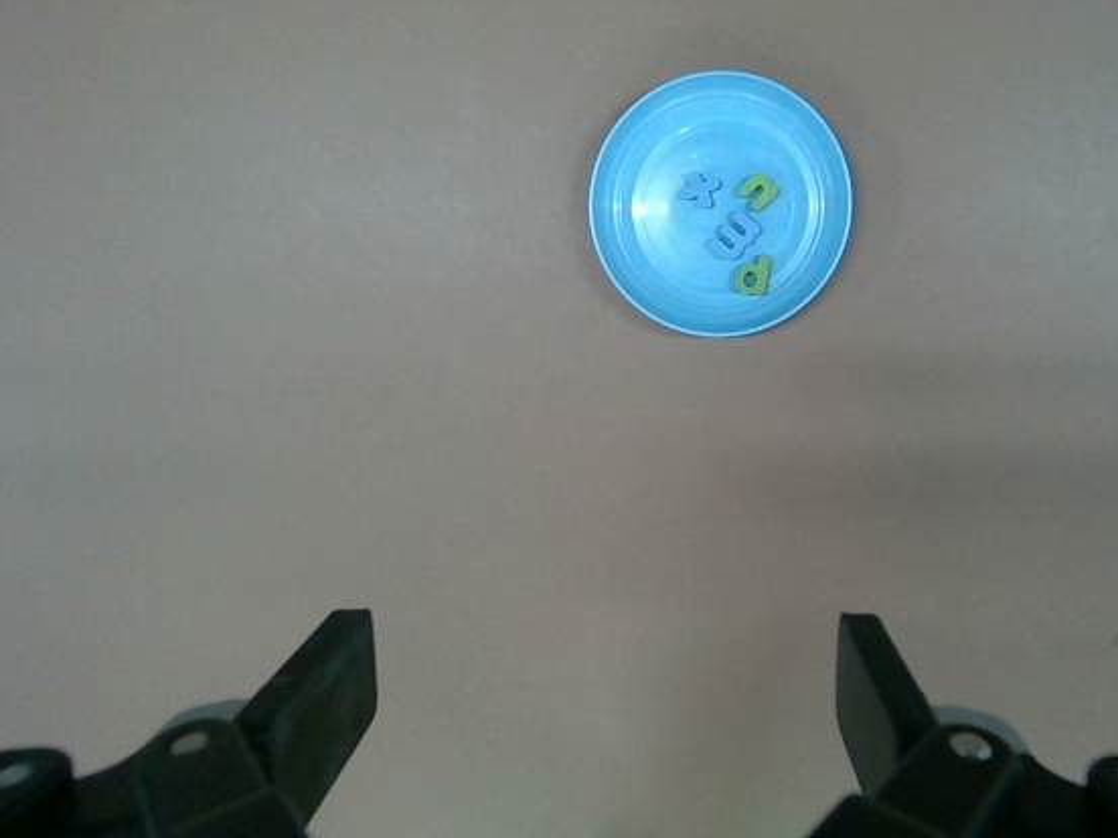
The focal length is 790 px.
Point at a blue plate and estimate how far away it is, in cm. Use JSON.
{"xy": [722, 179], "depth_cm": 61.1}
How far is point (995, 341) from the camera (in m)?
0.625
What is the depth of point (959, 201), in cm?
61.3
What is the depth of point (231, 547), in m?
0.669
